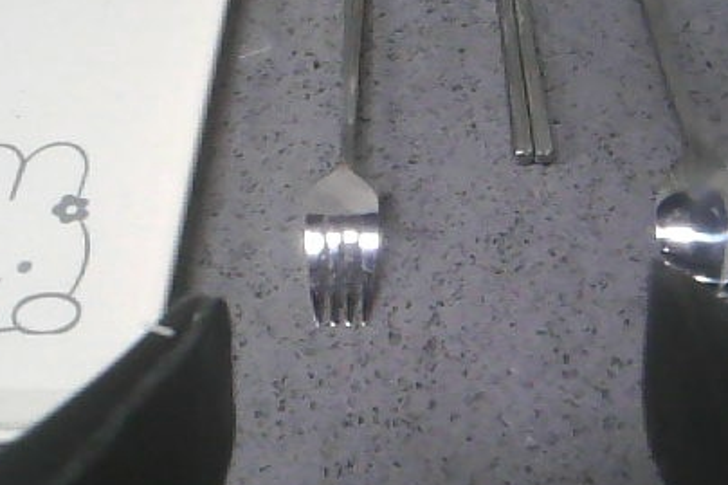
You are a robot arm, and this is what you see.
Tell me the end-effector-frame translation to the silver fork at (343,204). left: 3.2 centimetres, then down: 6.3 centimetres, then forward: 17.1 centimetres
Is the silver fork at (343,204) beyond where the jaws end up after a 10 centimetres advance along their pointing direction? yes
